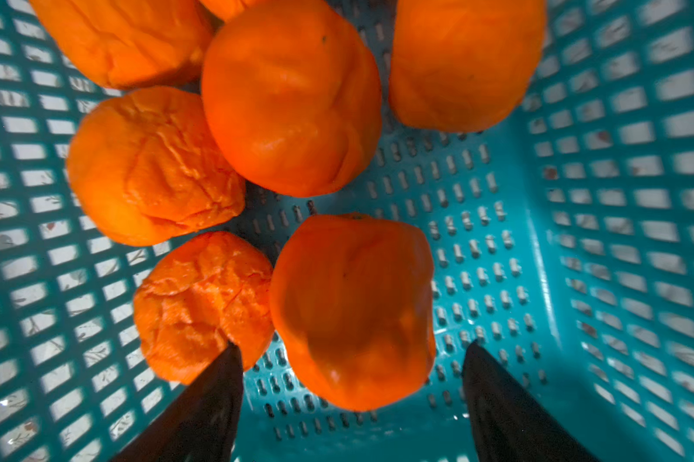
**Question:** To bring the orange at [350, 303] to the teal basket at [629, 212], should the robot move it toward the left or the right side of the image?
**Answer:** right

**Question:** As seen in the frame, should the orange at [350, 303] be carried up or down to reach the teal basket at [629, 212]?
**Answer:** up

